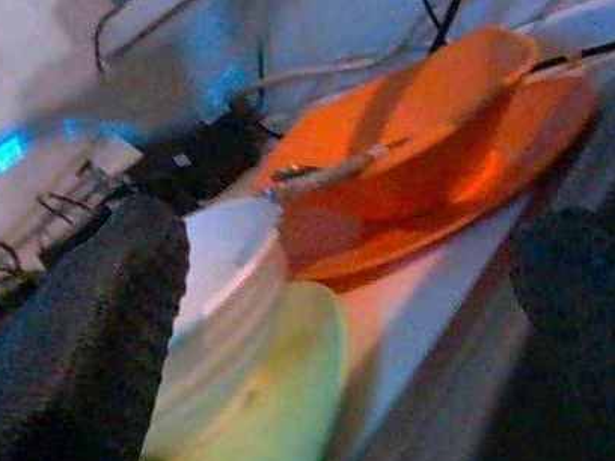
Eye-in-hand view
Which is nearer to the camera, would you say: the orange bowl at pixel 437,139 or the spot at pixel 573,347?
The spot at pixel 573,347
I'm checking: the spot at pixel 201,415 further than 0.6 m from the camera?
No
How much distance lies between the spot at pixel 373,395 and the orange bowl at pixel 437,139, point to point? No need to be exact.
0.12 m
